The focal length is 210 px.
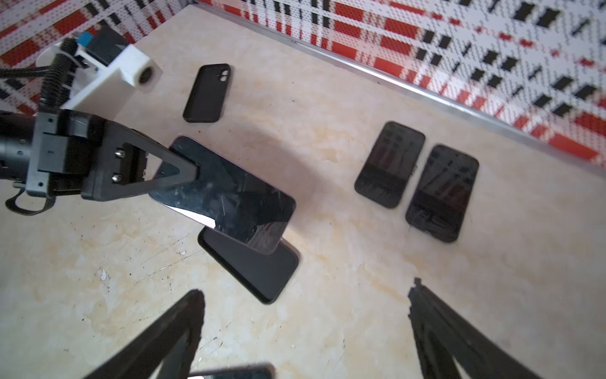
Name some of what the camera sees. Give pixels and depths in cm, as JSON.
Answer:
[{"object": "phone case", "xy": [259, 272], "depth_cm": 30.2}]

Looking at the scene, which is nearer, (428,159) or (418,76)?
(428,159)

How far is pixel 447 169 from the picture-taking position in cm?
33.9

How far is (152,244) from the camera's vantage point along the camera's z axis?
33.1 centimetres

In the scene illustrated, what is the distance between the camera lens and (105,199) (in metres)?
0.19

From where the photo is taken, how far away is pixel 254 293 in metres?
0.29

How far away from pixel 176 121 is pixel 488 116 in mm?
617

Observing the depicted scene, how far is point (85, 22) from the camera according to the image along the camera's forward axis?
0.51 metres

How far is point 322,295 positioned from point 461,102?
44.4cm

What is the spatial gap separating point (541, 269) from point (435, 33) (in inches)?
15.47

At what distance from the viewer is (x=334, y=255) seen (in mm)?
307

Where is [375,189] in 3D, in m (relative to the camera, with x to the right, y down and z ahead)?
(0.108, 0.007, 0.337)

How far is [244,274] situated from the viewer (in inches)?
11.89

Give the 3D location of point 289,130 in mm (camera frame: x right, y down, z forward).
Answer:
(-32, -96, 404)

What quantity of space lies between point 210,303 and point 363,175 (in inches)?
11.28

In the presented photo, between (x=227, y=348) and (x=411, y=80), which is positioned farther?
(x=411, y=80)

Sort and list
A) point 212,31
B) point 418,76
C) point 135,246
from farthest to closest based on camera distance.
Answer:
point 212,31
point 418,76
point 135,246

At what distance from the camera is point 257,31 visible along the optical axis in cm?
56.5
